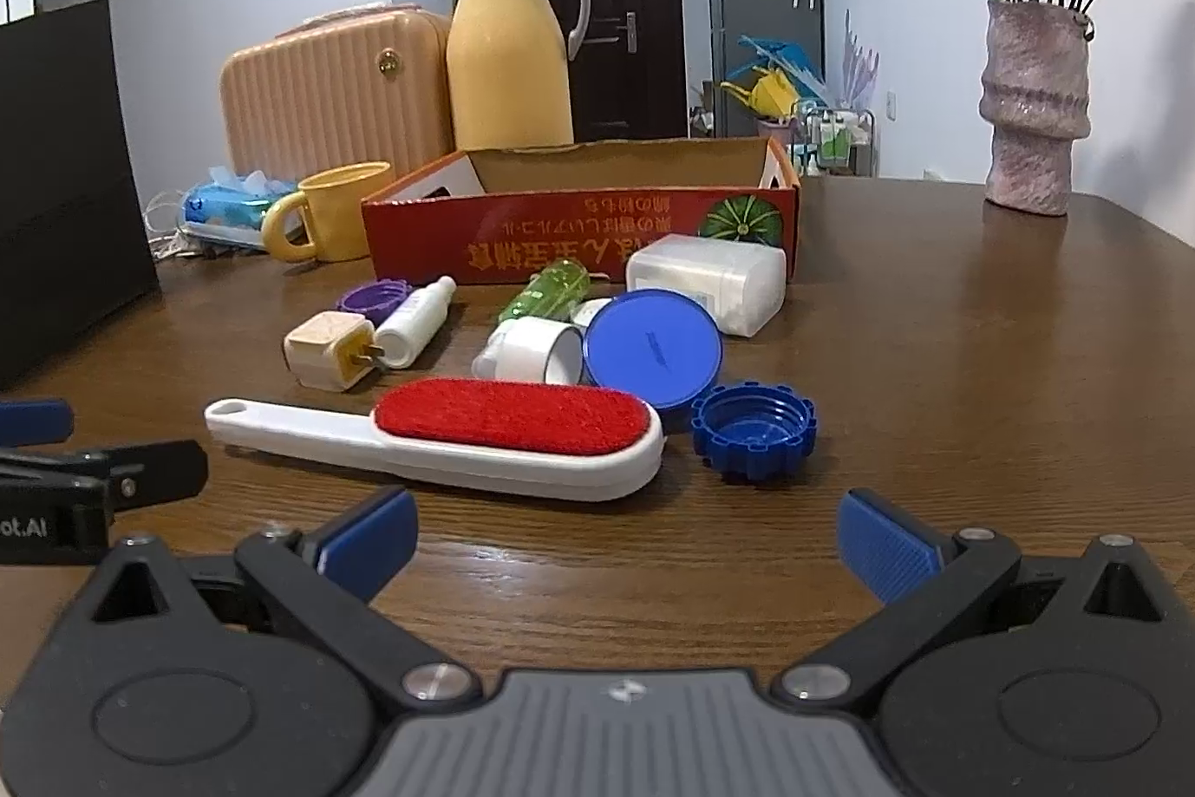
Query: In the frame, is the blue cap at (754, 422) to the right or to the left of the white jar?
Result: right
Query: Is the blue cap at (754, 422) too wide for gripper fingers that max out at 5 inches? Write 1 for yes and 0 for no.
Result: 0
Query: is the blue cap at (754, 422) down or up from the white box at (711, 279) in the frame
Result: down
